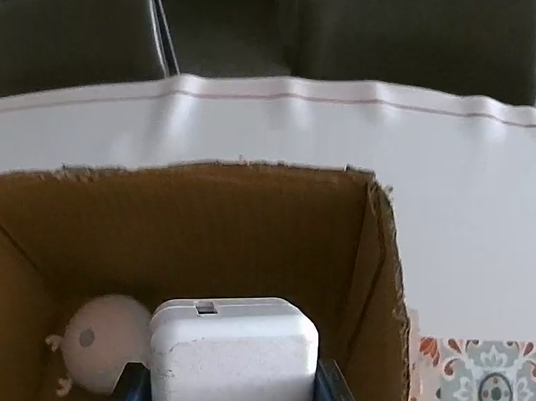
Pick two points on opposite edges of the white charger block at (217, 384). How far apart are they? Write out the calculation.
Real size ≈ 4.1 cm
Edge pixels: (152, 386), (312, 383)
Apparent size = √((312 - 152)² + (386 - 383)²) = 160 px
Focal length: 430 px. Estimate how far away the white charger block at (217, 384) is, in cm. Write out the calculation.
Distance = focal length × real size / apparent size = 430 × 4.1 / 160 = 11.0 cm
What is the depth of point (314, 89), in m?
0.436
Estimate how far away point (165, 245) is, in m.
0.236
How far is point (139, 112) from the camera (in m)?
0.456
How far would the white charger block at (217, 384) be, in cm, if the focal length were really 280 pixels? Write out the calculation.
Distance = focal length × real size / apparent size = 280 × 4.1 / 160 = 7.2 cm
